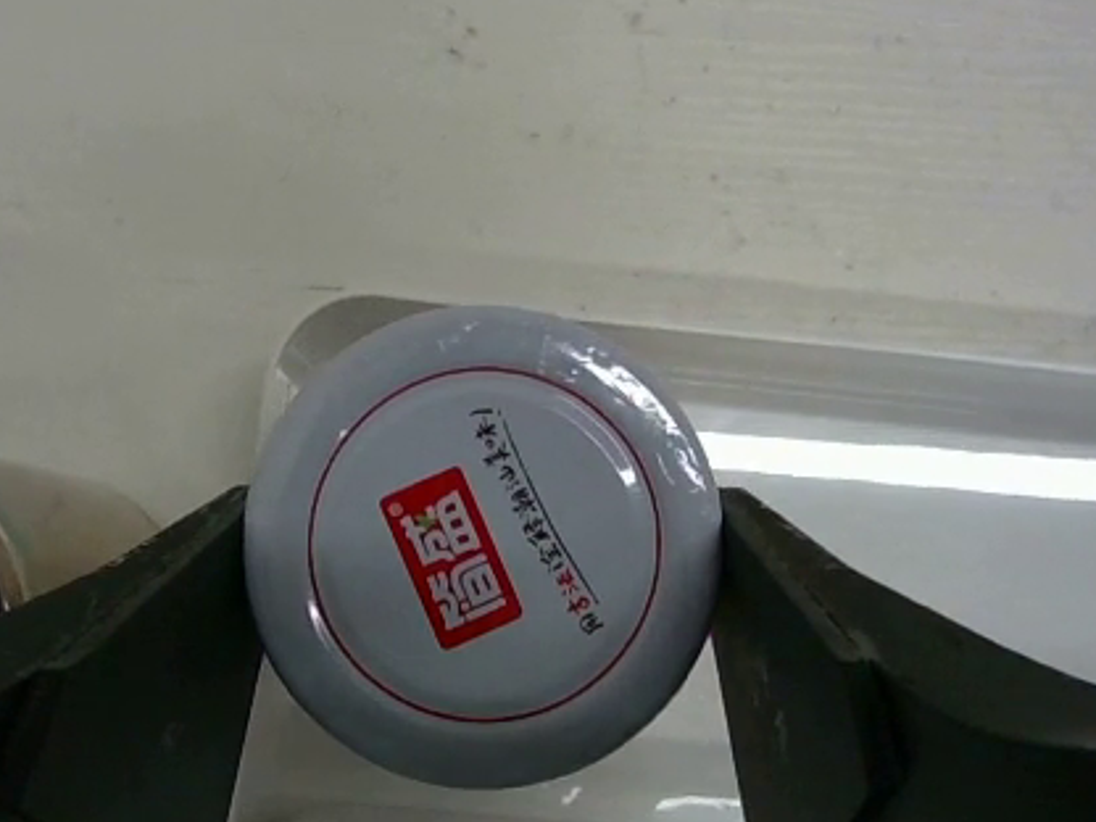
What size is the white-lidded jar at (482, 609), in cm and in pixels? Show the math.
Physical size: about 5.7 cm
Edges: (482, 309), (482, 786)
Size in the image = 786 - 309 = 477 px
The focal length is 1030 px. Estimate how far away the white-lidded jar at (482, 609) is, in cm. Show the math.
Depth = focal length * physical size / size in the image = 1030 * 5.7 / 477 = 12.3 cm
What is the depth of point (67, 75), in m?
0.25
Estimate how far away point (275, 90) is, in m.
0.25
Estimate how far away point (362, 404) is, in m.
0.12
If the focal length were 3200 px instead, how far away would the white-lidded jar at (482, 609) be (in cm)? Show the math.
Depth = focal length * physical size / size in the image = 3200 * 5.7 / 477 = 38.2 cm
